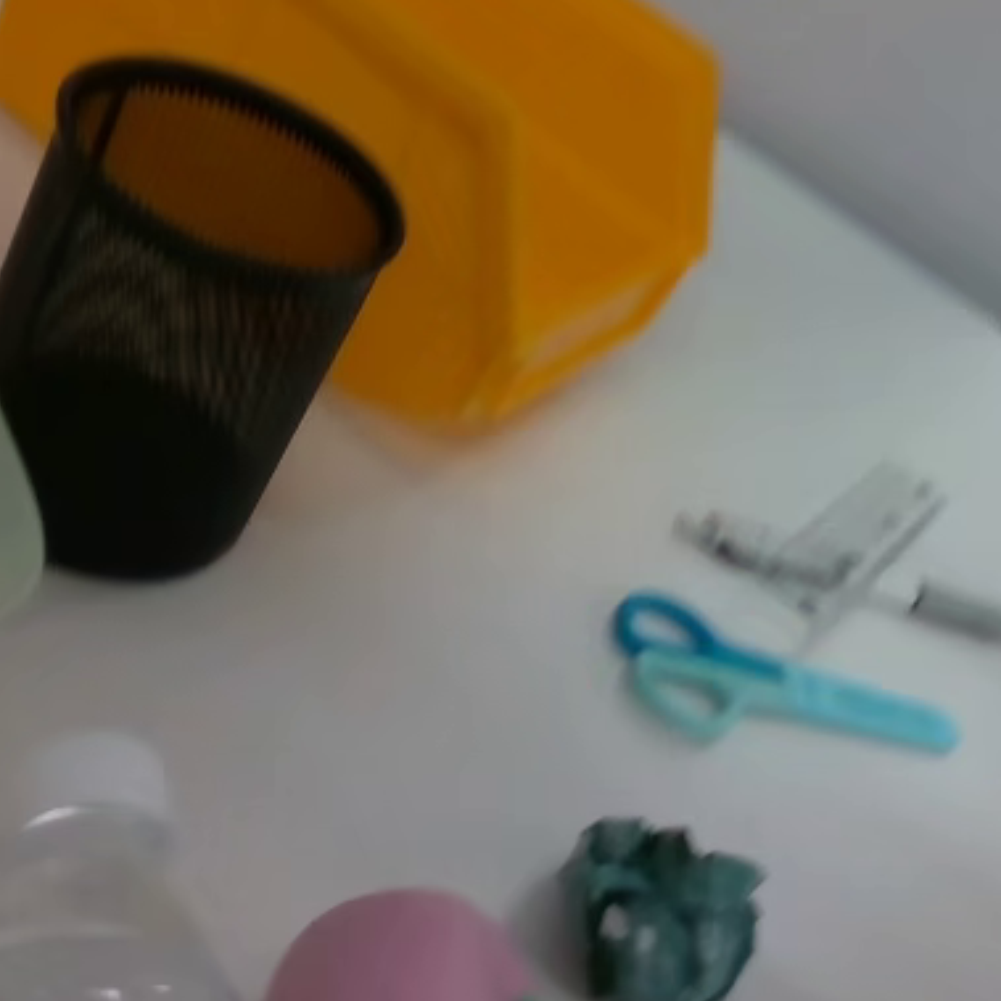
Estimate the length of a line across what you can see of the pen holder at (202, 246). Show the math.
Actual size ≈ 7.6 cm
Opposite edges: (12, 243), (306, 406)
Size in the image = √((306 − 12)² + (406 − 243)²) = 336 px
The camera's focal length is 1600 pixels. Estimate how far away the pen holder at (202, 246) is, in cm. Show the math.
Distance = focal length × actual size / size in the image = 1600 × 7.6 / 336 = 36.2 cm
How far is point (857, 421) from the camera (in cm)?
65.7
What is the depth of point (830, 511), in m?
0.59
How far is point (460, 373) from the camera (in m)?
0.47
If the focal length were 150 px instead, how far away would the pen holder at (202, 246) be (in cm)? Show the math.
Distance = focal length × actual size / size in the image = 150 × 7.6 / 336 = 3.4 cm
